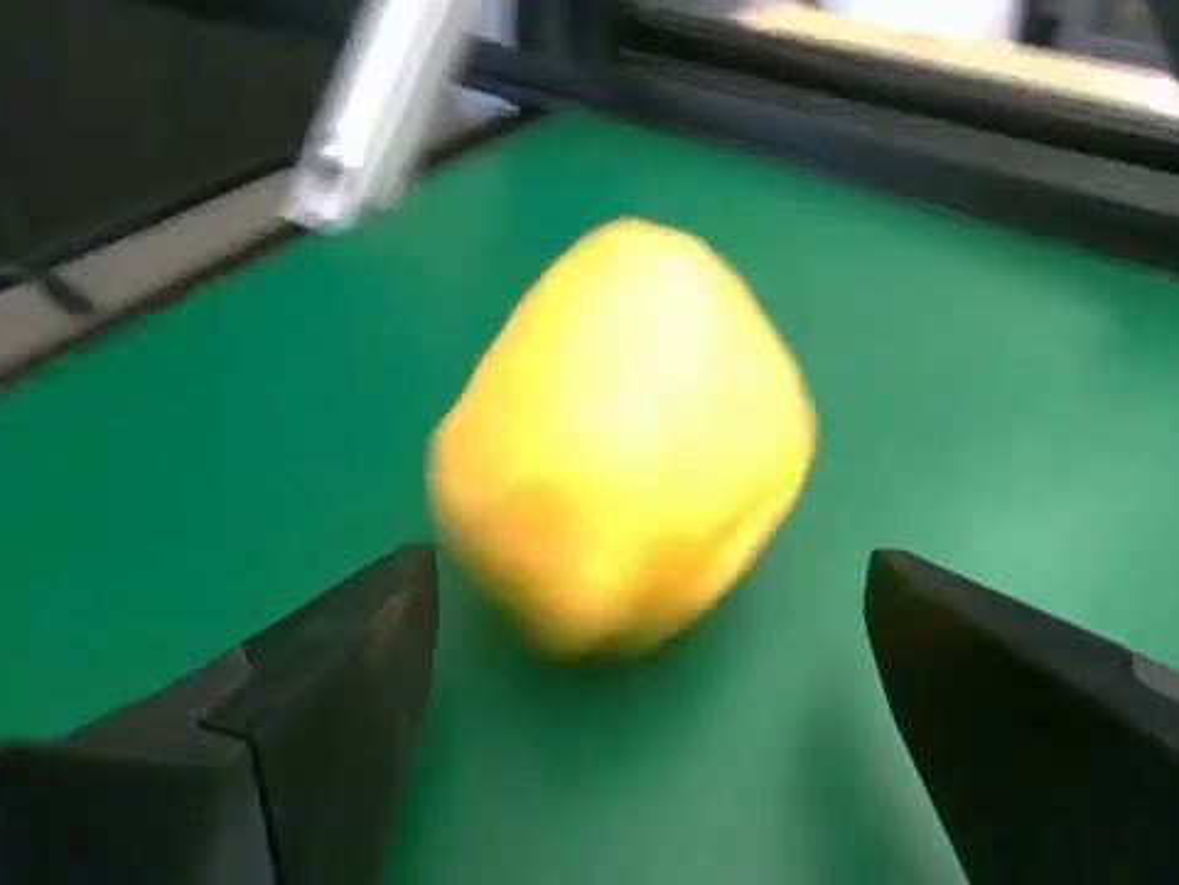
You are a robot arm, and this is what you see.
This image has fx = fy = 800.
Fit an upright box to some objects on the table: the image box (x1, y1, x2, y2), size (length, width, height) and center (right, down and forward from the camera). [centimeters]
yellow lemon: [427, 219, 818, 656]; [4.9, 4.1, 4.8]; [0.4, 0.5, 11.5] cm

